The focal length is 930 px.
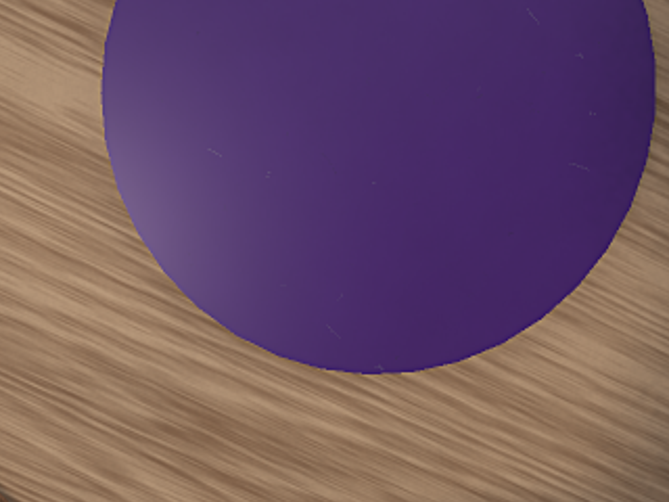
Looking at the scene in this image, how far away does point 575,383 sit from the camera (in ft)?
0.526

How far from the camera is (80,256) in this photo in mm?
158

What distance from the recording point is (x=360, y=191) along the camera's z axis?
15.3 cm

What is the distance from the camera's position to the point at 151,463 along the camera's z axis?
16.0 centimetres

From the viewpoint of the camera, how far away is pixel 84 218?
0.157 metres

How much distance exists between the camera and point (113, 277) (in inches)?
6.21

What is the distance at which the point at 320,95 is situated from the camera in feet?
0.499
